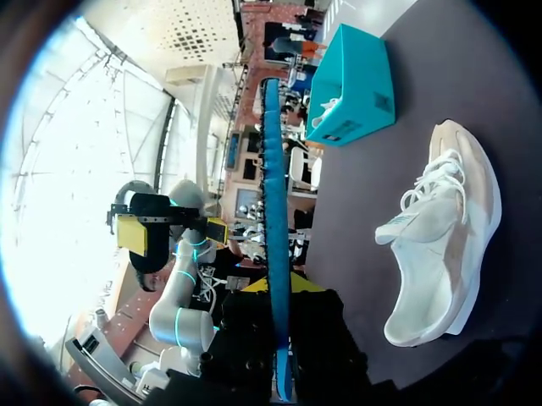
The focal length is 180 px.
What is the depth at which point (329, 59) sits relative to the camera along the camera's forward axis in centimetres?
45.0

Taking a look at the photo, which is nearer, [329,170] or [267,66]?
[329,170]

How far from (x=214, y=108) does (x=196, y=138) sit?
1.45m

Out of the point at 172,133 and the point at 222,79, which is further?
the point at 172,133

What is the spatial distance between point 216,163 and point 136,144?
12.120 feet

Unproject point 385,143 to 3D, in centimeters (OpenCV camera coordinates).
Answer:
(24.7, -15.6, 35.9)

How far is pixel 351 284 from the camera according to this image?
449mm

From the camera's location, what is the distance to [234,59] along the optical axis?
4.51 meters

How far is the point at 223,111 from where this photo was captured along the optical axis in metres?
6.24

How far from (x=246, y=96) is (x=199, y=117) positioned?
2.12m

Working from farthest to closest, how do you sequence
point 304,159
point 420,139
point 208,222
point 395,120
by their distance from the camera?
1. point 304,159
2. point 395,120
3. point 420,139
4. point 208,222

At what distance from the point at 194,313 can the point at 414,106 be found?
716 mm

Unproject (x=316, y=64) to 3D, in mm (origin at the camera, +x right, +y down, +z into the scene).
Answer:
(1003, -4382, 4082)

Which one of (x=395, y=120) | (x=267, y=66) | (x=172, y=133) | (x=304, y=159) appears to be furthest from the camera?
(x=172, y=133)

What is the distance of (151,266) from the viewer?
18.7 centimetres

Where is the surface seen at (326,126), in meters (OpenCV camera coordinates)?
(0.122, -0.232, 0.459)

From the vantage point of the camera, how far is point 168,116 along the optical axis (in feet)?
19.74

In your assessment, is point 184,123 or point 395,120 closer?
point 395,120

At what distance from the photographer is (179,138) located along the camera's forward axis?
21.426 ft

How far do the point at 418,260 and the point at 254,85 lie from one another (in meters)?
7.21

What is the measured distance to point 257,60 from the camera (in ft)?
15.61

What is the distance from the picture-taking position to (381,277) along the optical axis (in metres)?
0.32

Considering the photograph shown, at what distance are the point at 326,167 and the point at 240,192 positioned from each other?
20.768ft
